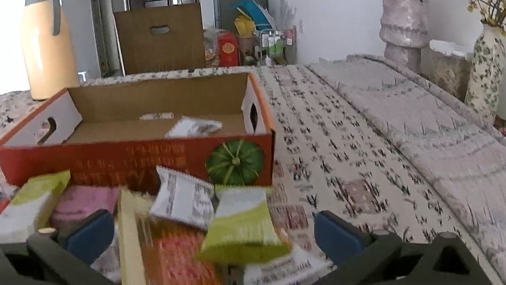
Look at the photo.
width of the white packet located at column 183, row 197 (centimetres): 4.9
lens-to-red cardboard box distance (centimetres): 48.0
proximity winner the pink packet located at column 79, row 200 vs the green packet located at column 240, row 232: green packet
